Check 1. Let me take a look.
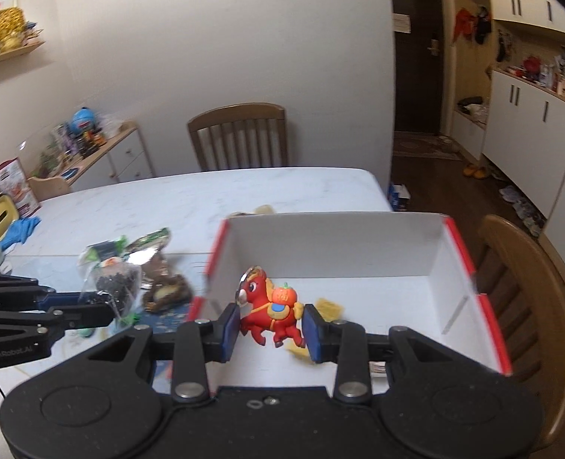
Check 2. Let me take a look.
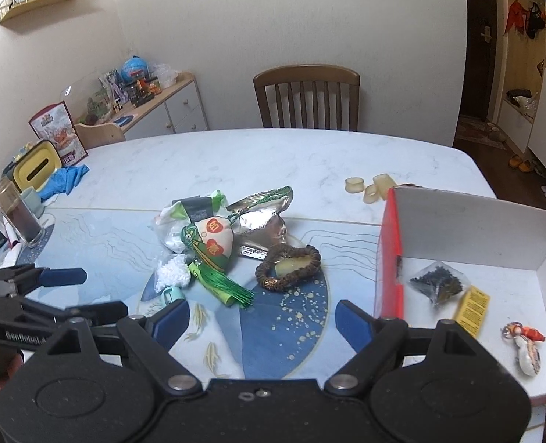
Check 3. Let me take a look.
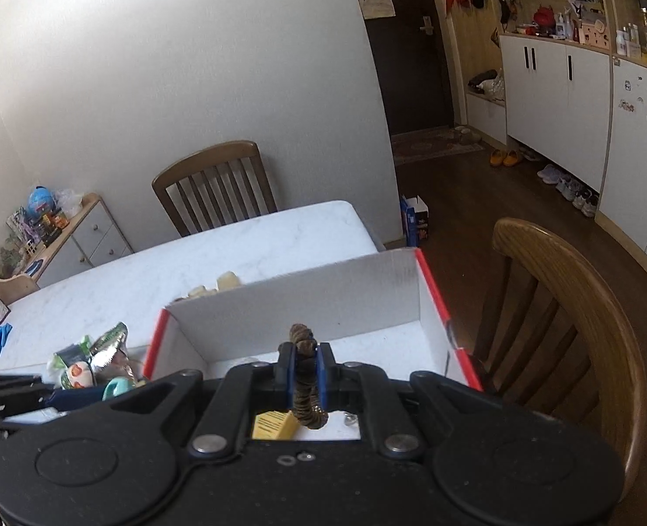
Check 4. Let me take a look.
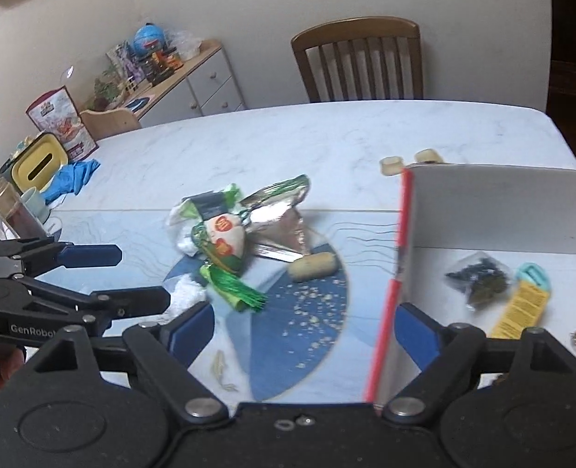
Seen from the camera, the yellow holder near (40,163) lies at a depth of 74.2 centimetres.
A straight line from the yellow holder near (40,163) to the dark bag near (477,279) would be 99.1 centimetres long.
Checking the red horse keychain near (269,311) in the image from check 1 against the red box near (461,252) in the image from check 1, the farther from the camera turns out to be the red box.
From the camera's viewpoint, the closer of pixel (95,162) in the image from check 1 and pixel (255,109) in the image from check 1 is pixel (95,162) in the image from check 1.
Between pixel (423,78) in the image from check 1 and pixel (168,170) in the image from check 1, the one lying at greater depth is pixel (423,78) in the image from check 1.
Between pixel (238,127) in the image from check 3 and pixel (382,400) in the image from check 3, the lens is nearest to pixel (382,400) in the image from check 3.
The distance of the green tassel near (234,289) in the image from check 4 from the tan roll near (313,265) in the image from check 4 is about 8.8 centimetres.
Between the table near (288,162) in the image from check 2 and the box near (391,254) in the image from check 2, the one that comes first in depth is the box.
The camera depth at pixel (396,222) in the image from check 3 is 152.8 centimetres.
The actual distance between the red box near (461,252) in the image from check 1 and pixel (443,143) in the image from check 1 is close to 275.9 centimetres.
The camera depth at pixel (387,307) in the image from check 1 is 32.9 centimetres.
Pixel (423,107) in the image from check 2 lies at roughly 106.2 centimetres from the camera.
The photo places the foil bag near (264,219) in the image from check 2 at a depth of 34.8 centimetres.
